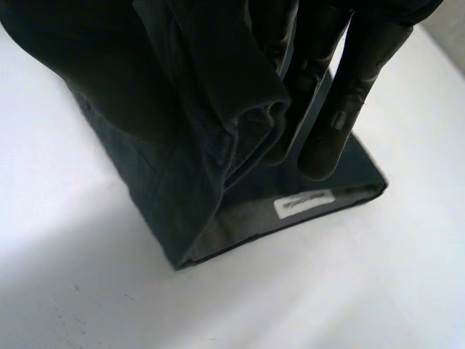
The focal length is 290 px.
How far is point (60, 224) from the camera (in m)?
0.186
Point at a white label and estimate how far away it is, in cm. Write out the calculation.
Location: (303, 204)
Endpoints: (301, 192), (307, 210)
Size in the image = √((307 - 301)² + (210 - 192)²) = 19 px
True size ≈ 1.7 cm
Distance from the camera = focal length × true size / size in the image = 290 × 1.7 / 19 = 25.9 cm
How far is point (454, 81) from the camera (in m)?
0.573
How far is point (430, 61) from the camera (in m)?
0.567
